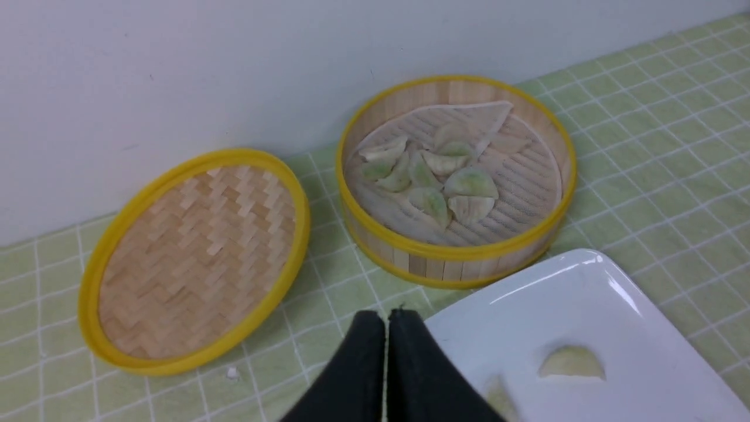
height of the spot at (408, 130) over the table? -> 3.1cm
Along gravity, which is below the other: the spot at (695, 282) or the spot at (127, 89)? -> the spot at (695, 282)
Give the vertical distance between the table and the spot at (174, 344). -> 3.6cm
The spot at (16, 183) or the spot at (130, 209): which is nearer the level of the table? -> the spot at (130, 209)
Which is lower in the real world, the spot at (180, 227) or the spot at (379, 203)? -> the spot at (180, 227)
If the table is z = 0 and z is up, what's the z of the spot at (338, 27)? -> 16.3cm
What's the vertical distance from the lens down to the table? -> 49.3cm
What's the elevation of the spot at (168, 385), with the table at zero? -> 0.0cm
